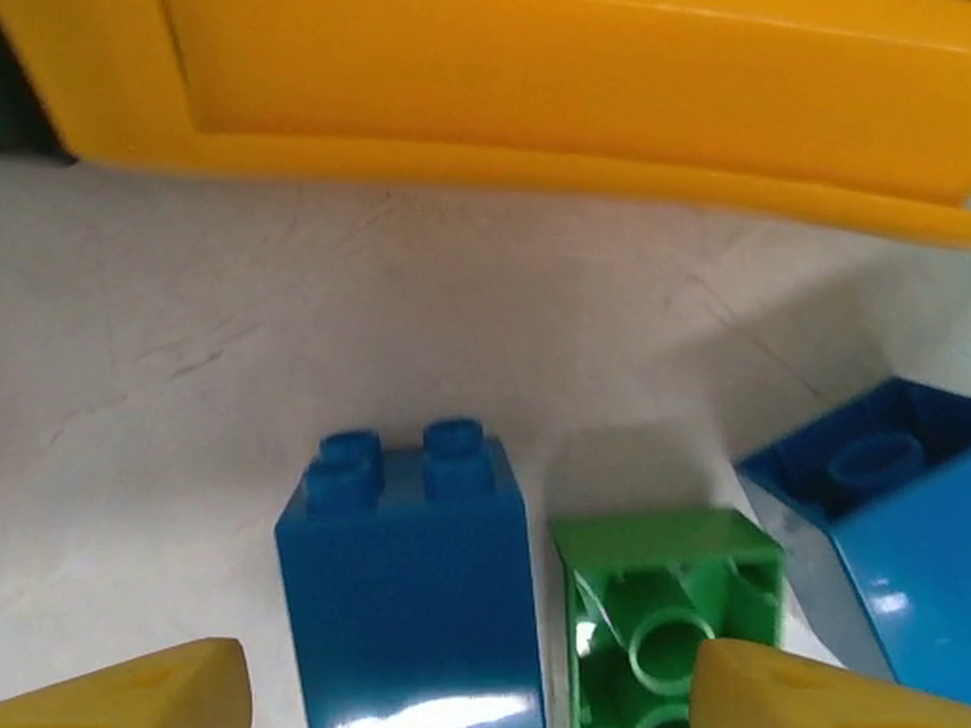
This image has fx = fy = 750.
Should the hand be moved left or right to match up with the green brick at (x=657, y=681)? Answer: Looks like right.
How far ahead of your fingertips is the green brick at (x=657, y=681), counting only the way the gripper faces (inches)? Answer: 0.5 in.
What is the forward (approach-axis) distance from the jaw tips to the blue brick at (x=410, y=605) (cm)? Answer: Looks like 0.6 cm.
